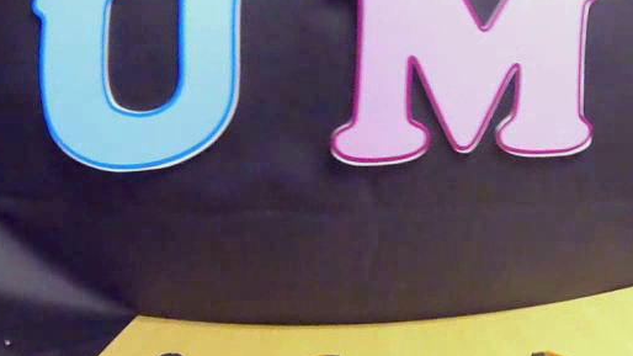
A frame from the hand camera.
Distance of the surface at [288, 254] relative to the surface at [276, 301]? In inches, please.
The estimated distance from the surface at [288, 254] to the surface at [276, 301] is 4.3 in.
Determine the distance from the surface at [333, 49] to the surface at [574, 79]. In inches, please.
distance from the surface at [333, 49] to the surface at [574, 79] is roughly 12.5 in
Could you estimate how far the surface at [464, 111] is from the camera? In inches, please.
The range from the camera to the surface at [464, 111] is 17.8 in.
